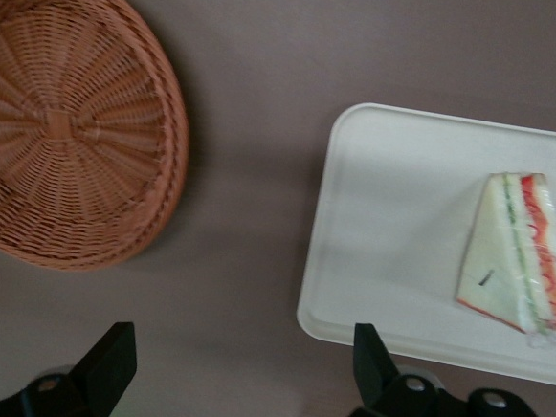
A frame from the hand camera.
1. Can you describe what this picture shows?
A view from above shows a round woven basket on the left, a white tray holding a wedge-shaped sandwich on the right, and two black gripper fingers at the bottom edge.
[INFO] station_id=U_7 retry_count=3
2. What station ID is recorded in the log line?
The station ID is U_7.
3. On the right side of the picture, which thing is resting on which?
The sandwich is resting on the white tray.
4. What's the camera depth reading for the spot at column 202, row 73?
The spot at column 202, row 73 sits about 359 mm away.
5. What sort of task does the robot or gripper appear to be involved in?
It seems to be a pick-and-place task, moving a sandwich between a tray and a basket.
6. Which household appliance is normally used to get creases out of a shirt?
A clothes iron
7. How far off is the tray seen at column 389, row 223 from whoever took this picture?
384 mm or so.
